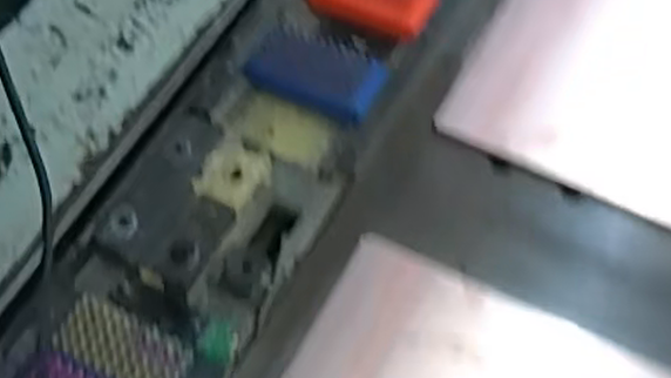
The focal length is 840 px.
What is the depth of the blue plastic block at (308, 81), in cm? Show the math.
Edges: (254, 48), (377, 99)
Physical size ≈ 11.9 cm
Size in the image = √((377 − 254)² + (99 − 48)²) = 133 px
Distance = focal length × physical size ÷ size in the image = 840 × 11.9 ÷ 133 = 75.2 cm
